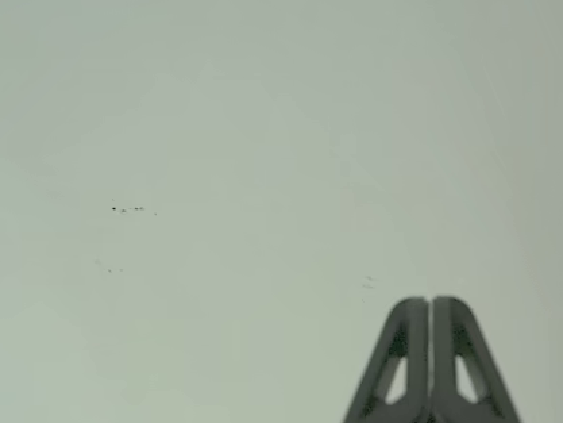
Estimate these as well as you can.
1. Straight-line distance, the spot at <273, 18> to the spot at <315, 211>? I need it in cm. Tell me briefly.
About 15.0 cm apart.
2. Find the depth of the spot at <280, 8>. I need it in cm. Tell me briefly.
Estimated at 48.9 cm.
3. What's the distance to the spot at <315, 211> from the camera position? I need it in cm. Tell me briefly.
Approximately 54.7 cm.
